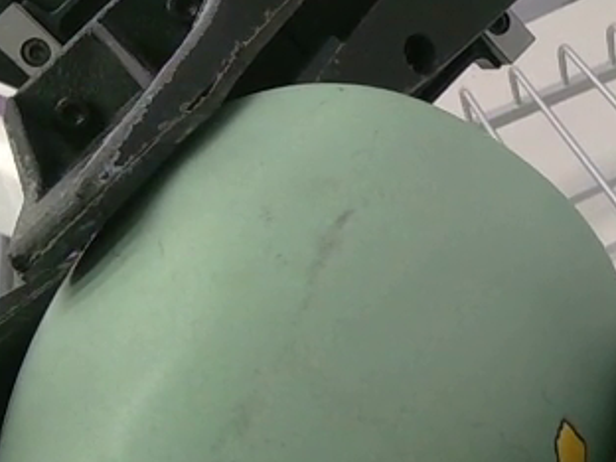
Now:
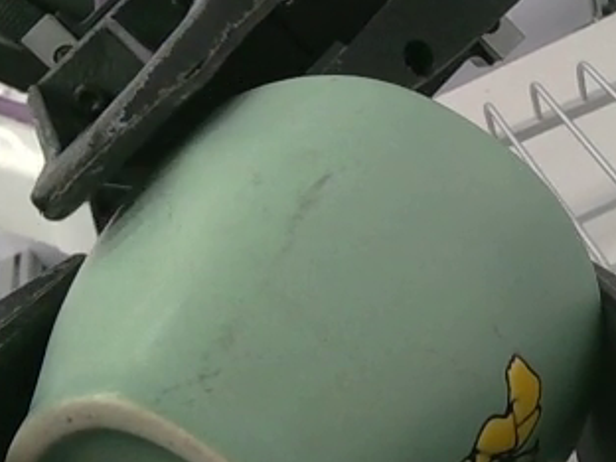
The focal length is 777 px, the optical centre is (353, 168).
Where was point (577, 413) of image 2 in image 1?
on the gripper
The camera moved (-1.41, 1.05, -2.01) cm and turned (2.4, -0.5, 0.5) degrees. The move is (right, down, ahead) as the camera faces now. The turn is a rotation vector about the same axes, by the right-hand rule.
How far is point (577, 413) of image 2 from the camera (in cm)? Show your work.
In image 1: it moves with the camera, so can't triangulate
Depth ≈ 10.9 cm
